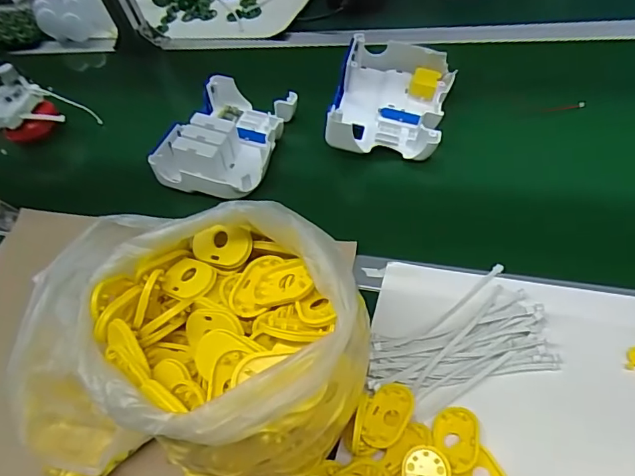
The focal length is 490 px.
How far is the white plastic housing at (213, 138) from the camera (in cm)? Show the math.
Opposite edges: (230, 77), (175, 189)
Real size ≈ 17.2 cm
Size in the image = sqrt((230 - 175)^2 + (189 - 77)^2) = 125 px
Distance = focal length * real size / size in the image = 490 * 17.2 / 125 = 67.4 cm
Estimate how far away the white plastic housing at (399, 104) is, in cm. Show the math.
Opposite edges: (393, 42), (366, 153)
Real size ≈ 15.1 cm
Size in the image = sqrt((393 - 366)^2 + (153 - 42)^2) = 114 px
Distance = focal length * real size / size in the image = 490 * 15.1 / 114 = 64.9 cm
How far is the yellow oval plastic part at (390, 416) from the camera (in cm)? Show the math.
Opposite edges: (385, 384), (385, 448)
Real size ≈ 5.3 cm
Size in the image = 448 - 384 = 64 px
Distance = focal length * real size / size in the image = 490 * 5.3 / 64 = 40.6 cm
